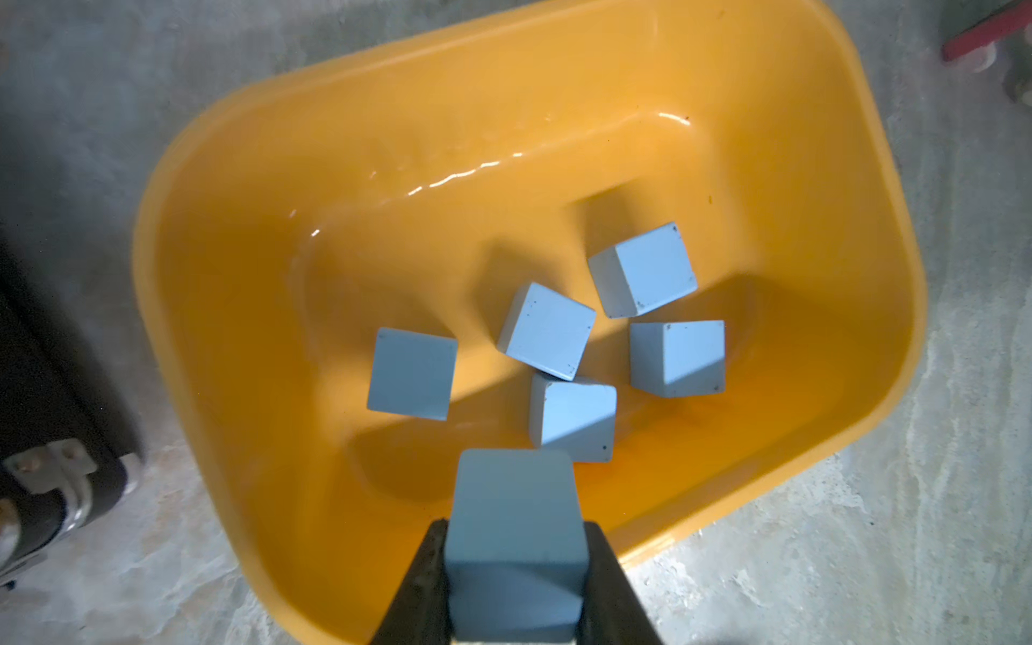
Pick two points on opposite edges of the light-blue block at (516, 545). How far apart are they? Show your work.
Real size ≈ 3.2 cm
Edges: (443, 544), (588, 547)
Size in pixels = √((588 − 443)² + (547 − 544)²) = 145 px
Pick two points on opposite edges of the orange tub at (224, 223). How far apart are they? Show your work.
Real size ≈ 25.4 cm
Edges: (174, 403), (902, 191)
Size in pixels = √((902 − 174)² + (403 − 191)²) = 758 px
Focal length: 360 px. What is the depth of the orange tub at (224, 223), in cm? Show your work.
Distance from the camera = focal length × real size ÷ size in pixels = 360 × 25.4 ÷ 758 = 12.1 cm
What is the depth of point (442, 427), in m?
0.17
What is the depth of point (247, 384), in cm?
11.9
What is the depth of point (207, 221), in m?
0.11
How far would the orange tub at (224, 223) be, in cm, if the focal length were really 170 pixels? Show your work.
Distance from the camera = focal length × real size ÷ size in pixels = 170 × 25.4 ÷ 758 = 5.7 cm
